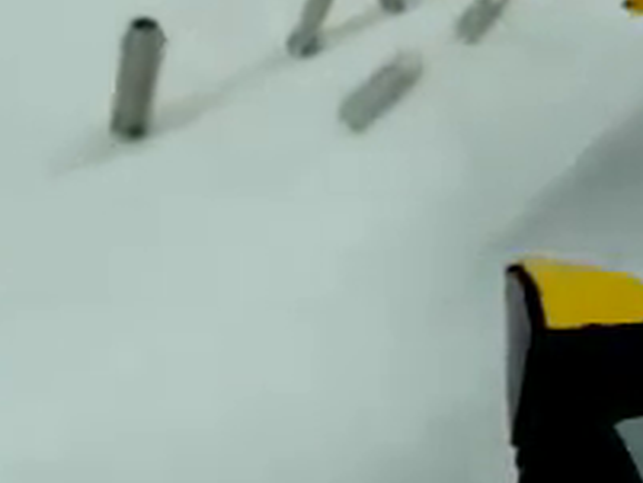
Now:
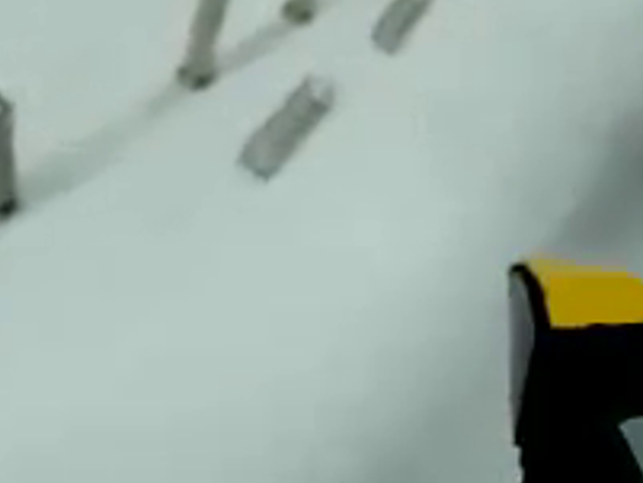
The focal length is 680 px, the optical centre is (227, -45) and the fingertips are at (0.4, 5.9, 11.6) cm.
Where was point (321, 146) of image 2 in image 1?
[408, 113]
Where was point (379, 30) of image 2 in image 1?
[462, 23]
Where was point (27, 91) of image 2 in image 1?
[174, 28]
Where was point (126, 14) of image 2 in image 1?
out of view
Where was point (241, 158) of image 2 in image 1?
[339, 114]
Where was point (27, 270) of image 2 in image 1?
[150, 187]
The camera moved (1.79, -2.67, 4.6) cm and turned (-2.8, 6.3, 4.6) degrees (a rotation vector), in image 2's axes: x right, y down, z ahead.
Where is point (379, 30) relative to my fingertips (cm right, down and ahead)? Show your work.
Match in image 1: (462, 23)
Lens distortion: small
With the camera's turn undone = (462, 23) rotated by (2.8, -6.3, -4.6) degrees = (384, -27)
Parallax in y = -27 - 30 = -57 px
Pixels from centre = -27 - (-45) = 18 px
Depth = (focal length · move down - pixels from centre · move ahead) / parallax = (680 · (-2.67) - 18 · 4.6) / (-57) = (-1815.6 - 82.8) / (-57) = -1898.4 / (-57) = 33.3 cm
Right of the camera ≈ 7.6 cm
Down from the camera ≈ 3.8 cm
Offset = (right, down, depth) - fingertips = (7.6, 3.8, 33.3) - (0.4, 5.9, 11.6) = (7.2, -2.1, 21.7) cm
Between the fingers? no
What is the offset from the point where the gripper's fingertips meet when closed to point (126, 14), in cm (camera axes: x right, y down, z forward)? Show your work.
Match in image 1: out of view, so can't triangulate
Depth by eye ≈ 31.4 cm
Right of the camera = (x - centre x) · depth / focal length = (126 - 227) · 31.4 / 680 = -4.7 cm
Down from the camera = (y - centre y) · depth / focal length = (14 - (-45)) · 31.4 / 680 = 2.7 cm
Offset = (right, down, depth) - fingertips = (-4.7, 2.7, 31.4) - (0.4, 5.9, 11.6) = (-5.1, -3.2, 19.8) cm
Between the fingers? no
